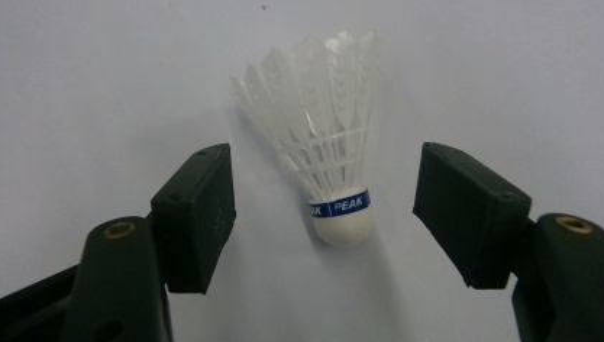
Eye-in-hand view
Tell me how far into the scene the spot at pixel (265, 292) sits, measured from the camera. Measure in cm. Tell me briefly.
Answer:
Depth: 13.9cm.
How much farther into the scene does the spot at pixel (160, 19) lie than the spot at pixel (45, 261)? Measure in cm. Tell me briefly.
Answer:
Around 2.6cm deeper.
Tell me if the spot at pixel (288, 121) is beyond 20cm from the camera. Reply YES or NO.
Answer:
NO
What's the z-distance of the spot at pixel (110, 99) from the camera? Measure in cm. Tell me briefly.
Answer:
About 15.3cm from the camera.
Is the spot at pixel (147, 125) more distant from the camera than 20cm? Reply YES or NO.
Answer:
NO
need distance the spot at pixel (288, 121) to the spot at pixel (110, 99)
Measure in cm. Tell me briefly.
Answer:
Looks like 9.8cm.
